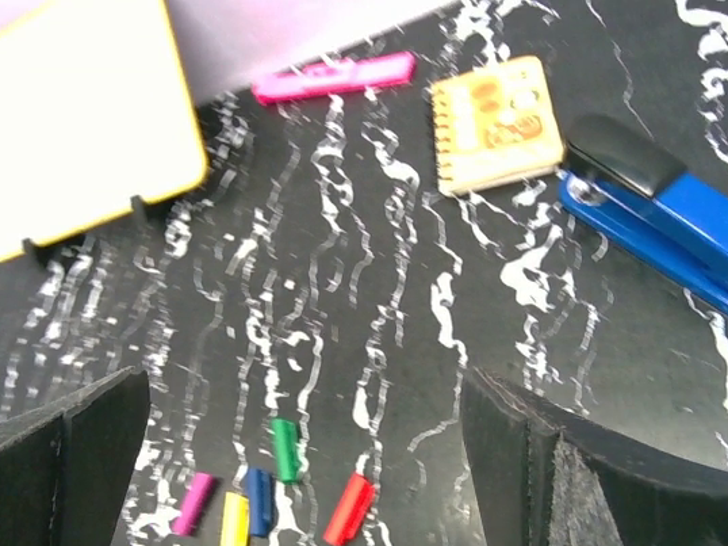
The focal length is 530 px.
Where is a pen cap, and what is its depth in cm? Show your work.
Pixel: (259, 501)
Edge pixels: (259, 469), (259, 537)
Size in pixels = 537 - 469 = 68 px
Actual size ≈ 4.0 cm
Distance from the camera = focal length × actual size / size in pixels = 530 × 4.0 / 68 = 31.2 cm
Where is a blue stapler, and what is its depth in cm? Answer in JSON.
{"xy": [670, 224], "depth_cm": 26.5}
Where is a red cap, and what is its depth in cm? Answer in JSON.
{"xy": [349, 510], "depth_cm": 30.4}
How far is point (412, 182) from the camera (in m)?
0.400
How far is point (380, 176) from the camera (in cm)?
41.7
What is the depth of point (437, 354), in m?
0.332
